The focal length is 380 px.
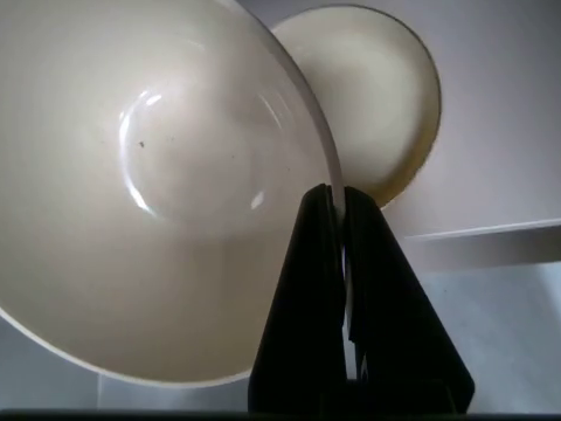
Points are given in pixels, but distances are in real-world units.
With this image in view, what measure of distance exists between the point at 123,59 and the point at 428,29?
0.18 metres

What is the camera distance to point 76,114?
178mm

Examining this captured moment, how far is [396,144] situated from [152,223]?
0.474 feet

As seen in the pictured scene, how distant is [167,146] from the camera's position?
7.34 inches

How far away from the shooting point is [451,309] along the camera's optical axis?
0.55 meters

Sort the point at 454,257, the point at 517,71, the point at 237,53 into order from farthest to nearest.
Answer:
the point at 454,257 → the point at 517,71 → the point at 237,53

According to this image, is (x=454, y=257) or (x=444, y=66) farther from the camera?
(x=454, y=257)

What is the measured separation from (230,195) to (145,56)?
2.75 inches

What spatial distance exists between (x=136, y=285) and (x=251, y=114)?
97mm

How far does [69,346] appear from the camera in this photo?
0.17 meters

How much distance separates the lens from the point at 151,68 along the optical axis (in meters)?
0.17

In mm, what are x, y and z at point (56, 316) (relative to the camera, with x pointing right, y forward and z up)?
(-96, 172, -46)

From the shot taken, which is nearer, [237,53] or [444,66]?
[237,53]

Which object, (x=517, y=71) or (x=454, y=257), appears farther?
(x=454, y=257)

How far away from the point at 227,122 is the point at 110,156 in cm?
6.1

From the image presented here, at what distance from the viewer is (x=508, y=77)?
0.667ft

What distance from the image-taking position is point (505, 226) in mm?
192

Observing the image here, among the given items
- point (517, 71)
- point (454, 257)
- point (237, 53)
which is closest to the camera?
point (237, 53)

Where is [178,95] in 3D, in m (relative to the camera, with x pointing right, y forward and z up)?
(-0.046, 0.176, 0.052)

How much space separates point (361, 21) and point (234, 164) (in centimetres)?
14.9

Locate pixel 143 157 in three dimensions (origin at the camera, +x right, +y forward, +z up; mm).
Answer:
(-66, 191, 26)

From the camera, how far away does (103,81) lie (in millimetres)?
172

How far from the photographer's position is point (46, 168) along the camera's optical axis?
180 mm
